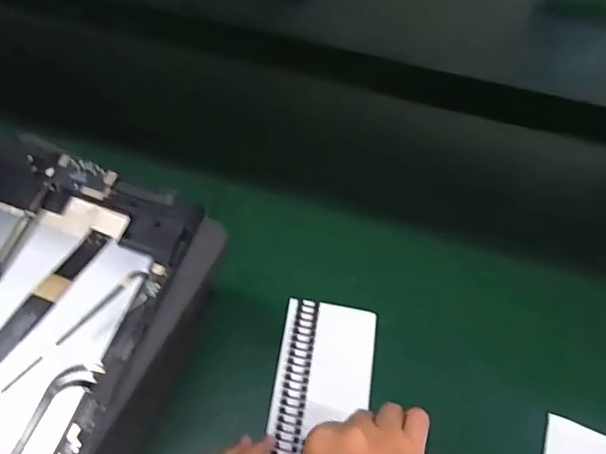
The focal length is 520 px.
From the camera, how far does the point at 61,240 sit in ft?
0.907

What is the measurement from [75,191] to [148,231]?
0.053 meters

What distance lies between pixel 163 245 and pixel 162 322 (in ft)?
0.147

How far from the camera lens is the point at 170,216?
29.2cm

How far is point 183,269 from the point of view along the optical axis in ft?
0.925

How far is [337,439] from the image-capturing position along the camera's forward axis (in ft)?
1.006

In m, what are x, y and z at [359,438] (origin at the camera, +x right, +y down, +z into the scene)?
(0.032, 0.128, 0.308)

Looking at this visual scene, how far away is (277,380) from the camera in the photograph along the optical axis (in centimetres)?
41.2

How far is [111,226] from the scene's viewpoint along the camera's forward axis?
287mm

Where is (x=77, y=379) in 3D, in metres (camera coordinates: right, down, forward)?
(-0.112, 0.076, 0.236)

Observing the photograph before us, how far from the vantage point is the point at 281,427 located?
0.390 m

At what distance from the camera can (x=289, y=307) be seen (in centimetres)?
45.3

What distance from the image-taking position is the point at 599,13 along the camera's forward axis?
4.133 ft

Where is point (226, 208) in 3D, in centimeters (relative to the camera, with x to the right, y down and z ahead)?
(-8.0, -1.6, 52.1)

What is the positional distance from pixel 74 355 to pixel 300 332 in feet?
0.745
